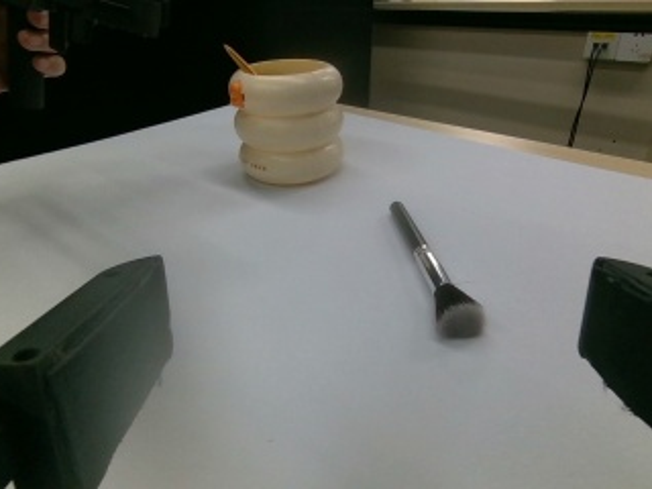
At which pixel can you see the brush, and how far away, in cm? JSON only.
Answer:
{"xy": [428, 267], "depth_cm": 27.4}

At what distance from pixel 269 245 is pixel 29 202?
258mm

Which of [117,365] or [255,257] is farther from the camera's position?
[255,257]

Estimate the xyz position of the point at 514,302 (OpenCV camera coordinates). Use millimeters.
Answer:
(110, 34, 256)

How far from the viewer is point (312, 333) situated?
0.246m

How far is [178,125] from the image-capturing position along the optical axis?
24.41 inches

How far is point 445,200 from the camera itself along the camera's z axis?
0.373 m

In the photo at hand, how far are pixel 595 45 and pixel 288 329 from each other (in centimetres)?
140.1

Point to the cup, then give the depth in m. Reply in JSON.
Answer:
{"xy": [288, 121], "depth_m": 0.381}

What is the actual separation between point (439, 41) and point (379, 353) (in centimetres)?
157.0

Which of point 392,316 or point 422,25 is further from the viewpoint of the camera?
point 422,25

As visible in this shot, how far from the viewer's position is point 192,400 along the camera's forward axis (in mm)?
211

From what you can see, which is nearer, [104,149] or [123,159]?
[123,159]

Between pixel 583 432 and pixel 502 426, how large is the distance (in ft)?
0.108

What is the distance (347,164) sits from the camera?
45.7cm

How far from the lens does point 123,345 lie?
7.4cm

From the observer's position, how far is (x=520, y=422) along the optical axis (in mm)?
188

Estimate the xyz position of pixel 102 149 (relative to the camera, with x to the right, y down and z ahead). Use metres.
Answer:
(-0.272, -0.116, 0.545)

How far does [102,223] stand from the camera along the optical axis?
375mm
